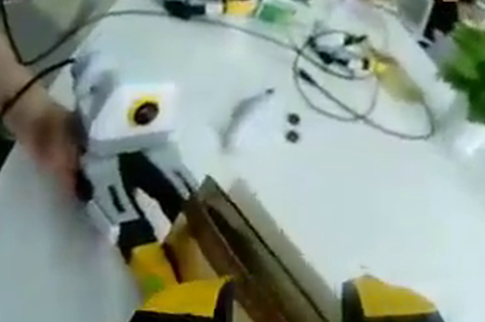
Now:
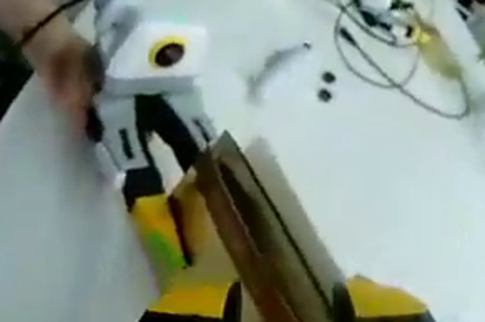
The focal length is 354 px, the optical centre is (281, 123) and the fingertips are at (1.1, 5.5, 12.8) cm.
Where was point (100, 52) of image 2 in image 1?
[81, 116]
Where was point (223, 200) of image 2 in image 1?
[213, 237]
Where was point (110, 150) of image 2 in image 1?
[101, 206]
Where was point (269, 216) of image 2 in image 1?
[258, 246]
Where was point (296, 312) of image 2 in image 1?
out of view
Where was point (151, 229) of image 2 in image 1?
[150, 274]
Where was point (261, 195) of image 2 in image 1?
[248, 228]
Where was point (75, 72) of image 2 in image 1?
[58, 137]
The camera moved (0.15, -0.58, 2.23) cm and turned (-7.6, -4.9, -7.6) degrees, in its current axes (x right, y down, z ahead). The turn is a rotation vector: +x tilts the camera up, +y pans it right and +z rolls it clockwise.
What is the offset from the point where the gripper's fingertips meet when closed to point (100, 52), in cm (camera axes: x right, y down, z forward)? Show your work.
Match in image 1: (81, 116)
Lens distortion: too large to triangulate
Depth by eye: about 22.2 cm
Right of the camera: about -12.8 cm
Down from the camera: about -5.0 cm
From the fingertips = (right, down, depth) - fingertips = (-12.8, -5.0, 22.2) - (1.1, 5.5, 12.8) = (-13.9, -10.5, 9.4) cm
Between the fingers? no
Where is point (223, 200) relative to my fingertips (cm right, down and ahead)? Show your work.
Match in image 1: (213, 237)
Lens distortion: too large to triangulate
Depth by eye: about 17.2 cm
Right of the camera = (x - centre x) * depth / focal length = (223 - 281) * 17.2 / 354 = -2.8 cm
Down from the camera = (y - centre y) * depth / focal length = (200 - 123) * 17.2 / 354 = 3.7 cm
From the fingertips = (right, down, depth) - fingertips = (-2.8, 3.7, 17.2) - (1.1, 5.5, 12.8) = (-3.9, -1.8, 4.4) cm
Between the fingers? no
